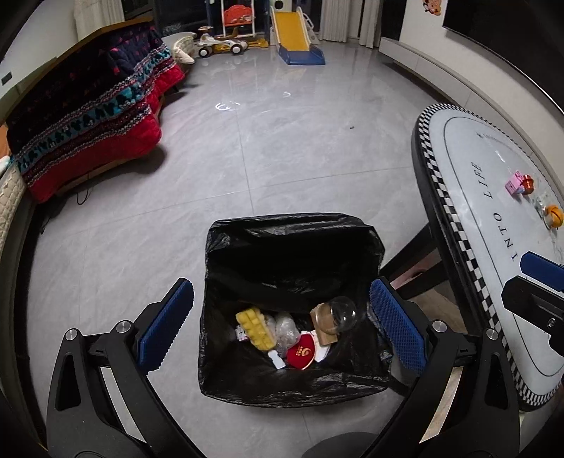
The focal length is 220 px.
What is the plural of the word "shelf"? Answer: The plural of "shelf" is "shelves".
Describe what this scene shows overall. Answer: A gripper with blue pads is held above a container lined with a black bag, with some rubbish inside, on a grey tiled floor. A white-topped table with a checkered edge is on the right, and a piece of furniture draped in patterned red and dark fabric is on the left. Children's play equipment stands at the far end of the room.
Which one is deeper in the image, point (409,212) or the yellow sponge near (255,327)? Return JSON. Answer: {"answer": "point (409,212)"}
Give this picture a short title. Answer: Gripper Over a Lined Bin
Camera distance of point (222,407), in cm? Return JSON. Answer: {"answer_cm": 38.5}
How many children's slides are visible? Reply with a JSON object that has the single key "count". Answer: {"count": 1}
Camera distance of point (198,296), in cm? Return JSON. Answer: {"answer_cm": 54.9}
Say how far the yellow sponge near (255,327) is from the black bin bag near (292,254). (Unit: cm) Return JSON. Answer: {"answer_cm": 17.4}
